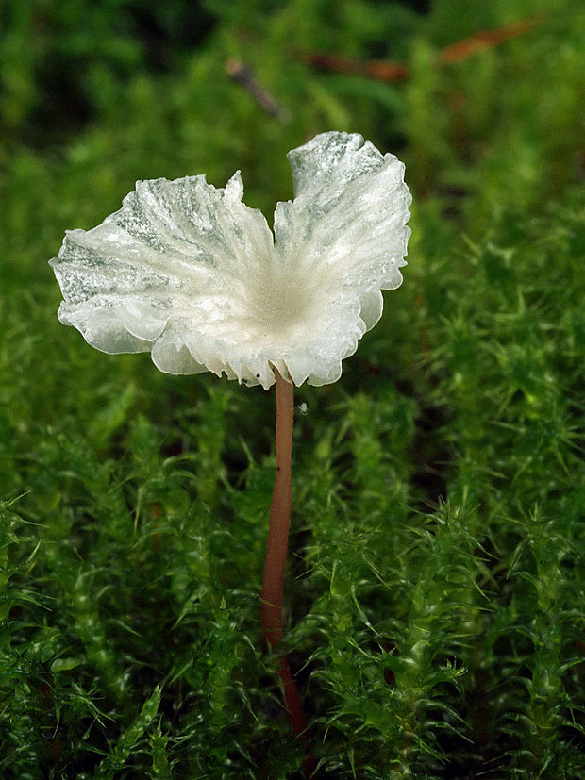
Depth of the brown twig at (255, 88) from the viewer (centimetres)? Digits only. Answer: 16.2
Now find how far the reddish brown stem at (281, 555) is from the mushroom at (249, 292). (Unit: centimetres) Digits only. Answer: 2.0
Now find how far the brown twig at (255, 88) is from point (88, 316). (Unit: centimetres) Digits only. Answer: 8.1
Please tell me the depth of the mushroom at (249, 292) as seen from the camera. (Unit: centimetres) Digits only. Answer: 9.4
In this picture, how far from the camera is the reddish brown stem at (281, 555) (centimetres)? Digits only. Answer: 9.4
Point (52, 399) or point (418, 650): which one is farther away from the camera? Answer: point (52, 399)
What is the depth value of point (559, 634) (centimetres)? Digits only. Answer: 9.2
